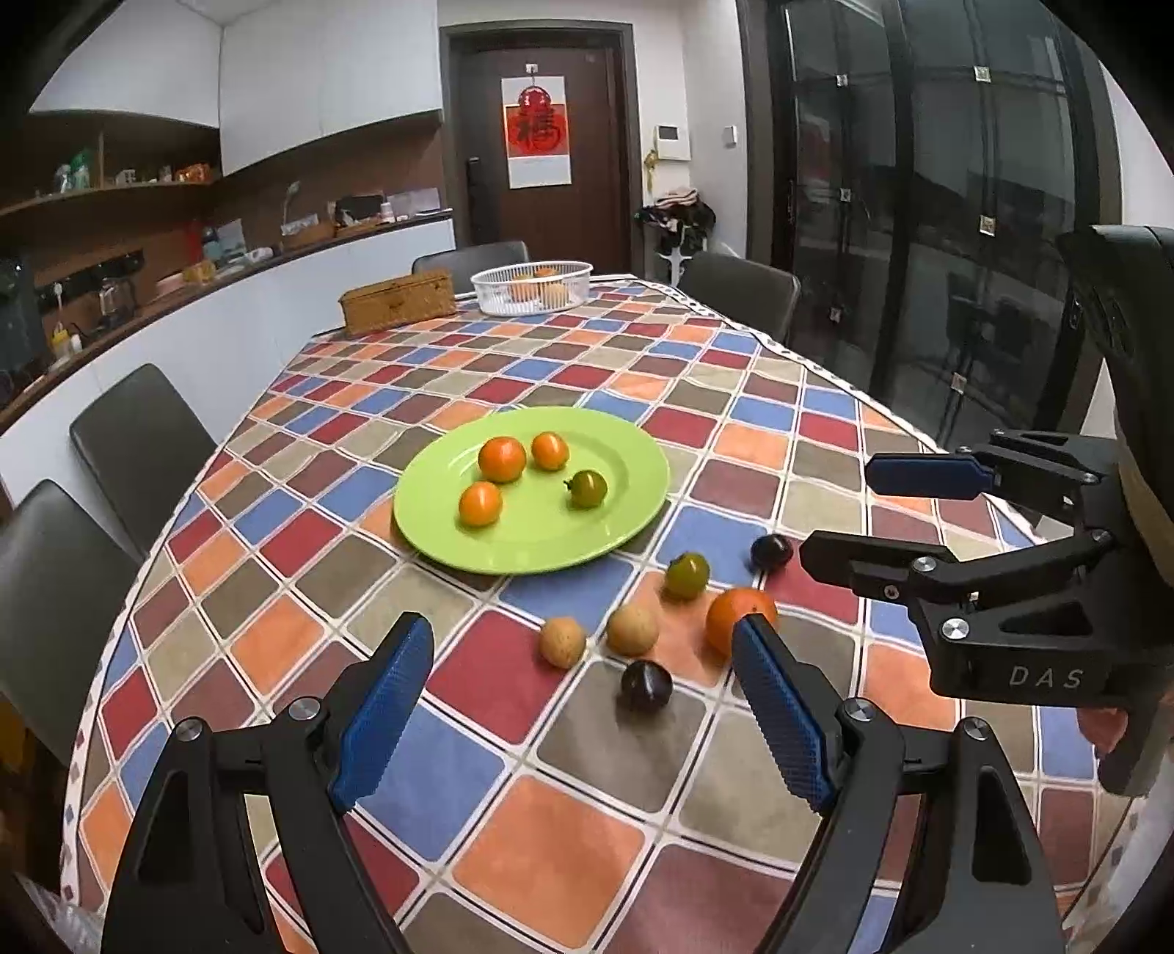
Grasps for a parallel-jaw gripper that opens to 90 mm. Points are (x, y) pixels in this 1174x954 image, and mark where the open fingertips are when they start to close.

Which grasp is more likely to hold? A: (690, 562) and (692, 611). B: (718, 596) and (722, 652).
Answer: A

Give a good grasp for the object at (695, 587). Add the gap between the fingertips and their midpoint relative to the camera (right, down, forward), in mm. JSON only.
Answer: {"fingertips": [[649, 580], [723, 590]], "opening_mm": 47, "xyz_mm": [64, 54, 273]}

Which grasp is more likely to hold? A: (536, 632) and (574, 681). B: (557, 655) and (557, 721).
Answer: A

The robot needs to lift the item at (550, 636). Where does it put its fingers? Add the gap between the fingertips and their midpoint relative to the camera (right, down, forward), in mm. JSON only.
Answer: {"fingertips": [[563, 698], [569, 611]], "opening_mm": 59, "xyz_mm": [-9, 85, 240]}

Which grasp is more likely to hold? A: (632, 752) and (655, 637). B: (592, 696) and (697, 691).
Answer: B

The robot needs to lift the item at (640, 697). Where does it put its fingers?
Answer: [[599, 690], [690, 699]]

